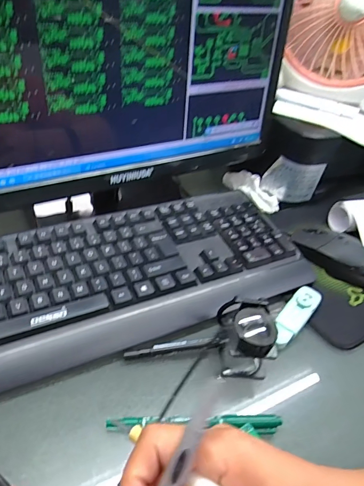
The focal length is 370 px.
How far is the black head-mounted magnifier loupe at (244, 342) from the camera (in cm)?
33.1
